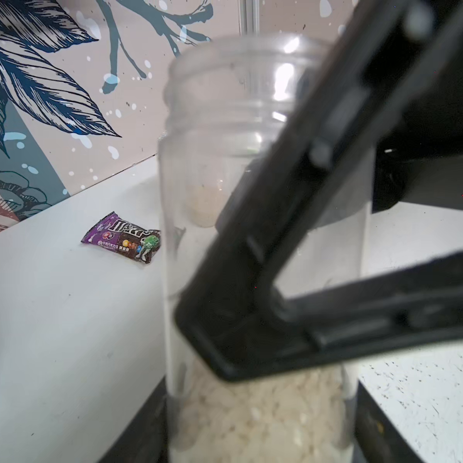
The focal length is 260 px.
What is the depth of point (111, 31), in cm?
49.1
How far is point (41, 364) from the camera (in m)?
0.261
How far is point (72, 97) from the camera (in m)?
0.475
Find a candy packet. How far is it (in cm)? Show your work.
Location: (122, 238)
Edge pixels: (117, 253), (127, 222)
Size in pixels = sqrt((127 - 117)**2 + (253 - 222)**2) = 33 px
Actual size ~ 4.5 cm
Depth = focal length * actual size / size in pixels = 260 * 4.5 / 33 = 35.5 cm
